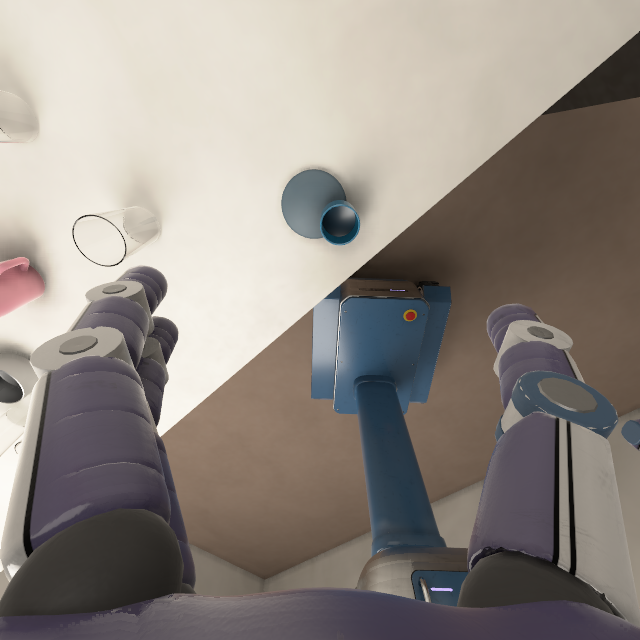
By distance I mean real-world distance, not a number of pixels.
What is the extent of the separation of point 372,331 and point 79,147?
92.4 centimetres

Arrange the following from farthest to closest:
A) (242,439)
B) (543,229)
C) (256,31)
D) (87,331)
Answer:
(242,439) → (543,229) → (256,31) → (87,331)

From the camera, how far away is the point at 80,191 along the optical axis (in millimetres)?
495

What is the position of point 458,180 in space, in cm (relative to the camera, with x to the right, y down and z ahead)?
(21.6, -21.8, 47.5)

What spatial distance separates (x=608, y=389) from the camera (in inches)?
62.08

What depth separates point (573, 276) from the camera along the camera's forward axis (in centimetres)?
129.2

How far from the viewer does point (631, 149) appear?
1.07 metres

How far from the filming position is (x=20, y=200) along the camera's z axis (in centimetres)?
50.3

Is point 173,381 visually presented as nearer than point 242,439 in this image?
Yes

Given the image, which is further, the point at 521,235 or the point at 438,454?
the point at 438,454

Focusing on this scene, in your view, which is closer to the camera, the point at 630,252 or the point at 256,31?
the point at 256,31

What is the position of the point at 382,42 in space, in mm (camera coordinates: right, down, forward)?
(82, -364, 399)

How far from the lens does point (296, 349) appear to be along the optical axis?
149.9cm

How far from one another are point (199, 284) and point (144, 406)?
546 millimetres

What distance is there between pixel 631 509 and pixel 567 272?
3.779ft

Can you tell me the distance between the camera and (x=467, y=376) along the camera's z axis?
1556 mm

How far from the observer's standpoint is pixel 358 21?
0.39 metres

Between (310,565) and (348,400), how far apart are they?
1983mm

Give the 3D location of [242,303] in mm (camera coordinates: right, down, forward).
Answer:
(-149, -32, 585)

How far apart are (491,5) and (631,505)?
204.0 centimetres

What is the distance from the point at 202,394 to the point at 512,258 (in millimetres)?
1278

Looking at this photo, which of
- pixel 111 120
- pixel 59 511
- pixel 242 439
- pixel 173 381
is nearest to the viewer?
pixel 59 511

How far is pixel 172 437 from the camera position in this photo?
181.8cm
